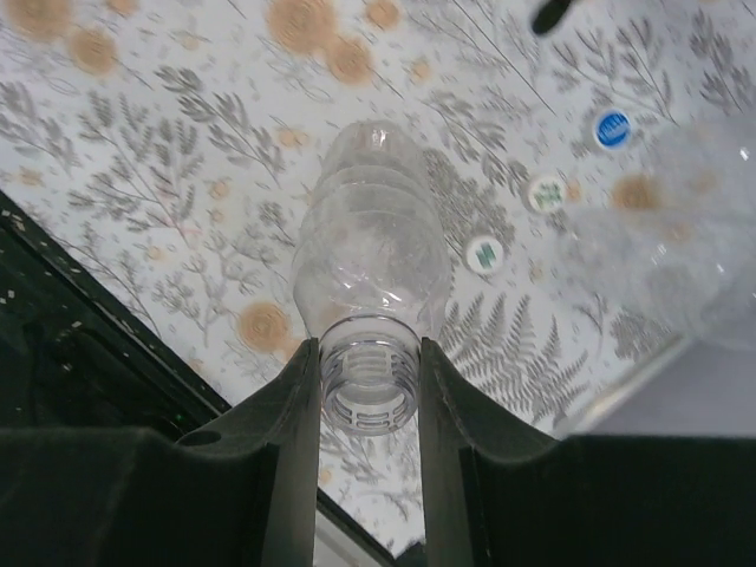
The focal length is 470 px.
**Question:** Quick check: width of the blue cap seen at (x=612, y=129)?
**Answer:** ~2.7 cm

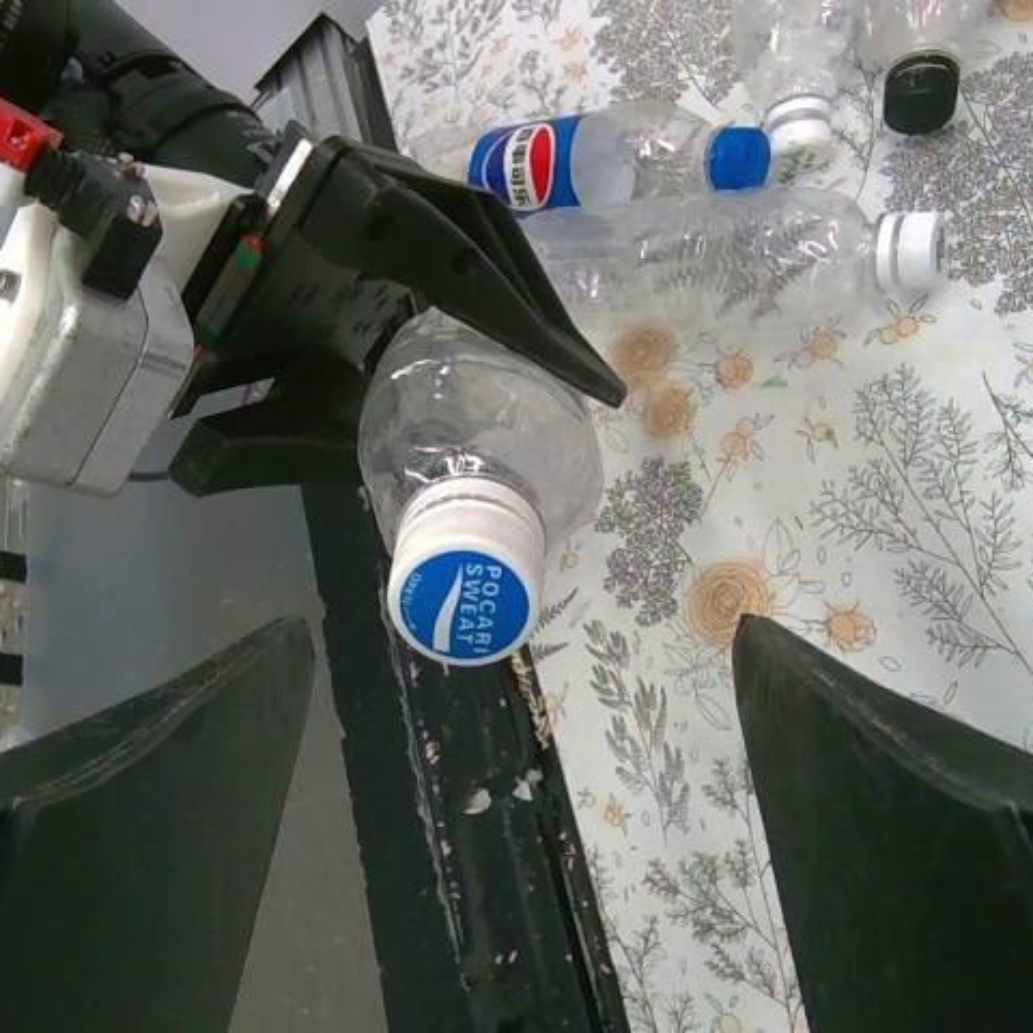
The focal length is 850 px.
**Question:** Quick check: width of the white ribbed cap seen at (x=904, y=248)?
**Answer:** ~2.9 cm

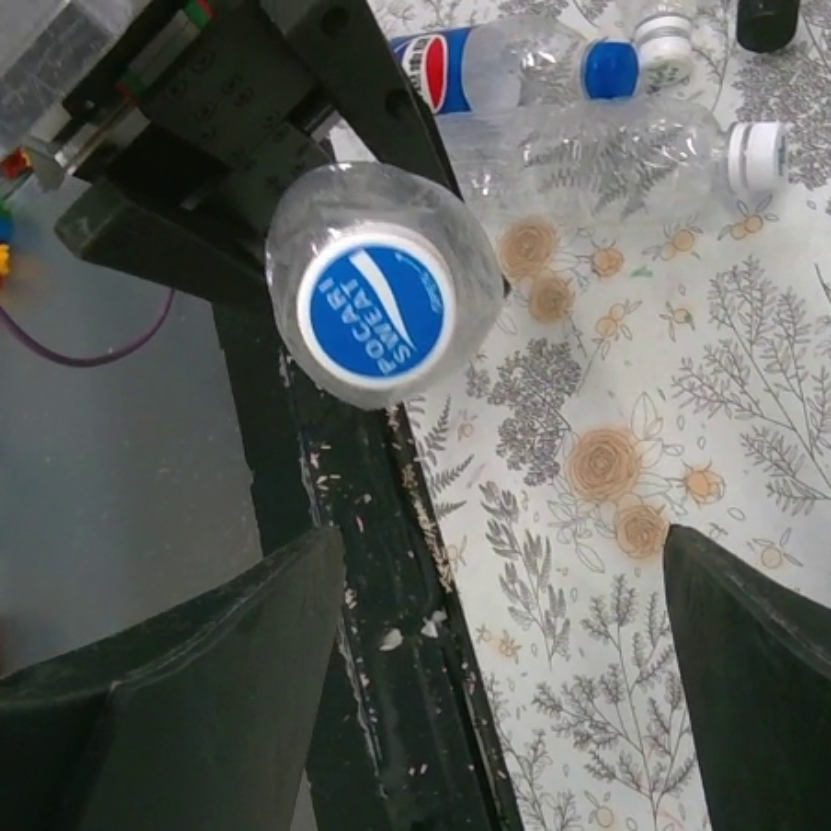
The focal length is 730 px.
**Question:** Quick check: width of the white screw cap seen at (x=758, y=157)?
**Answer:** ~2.5 cm

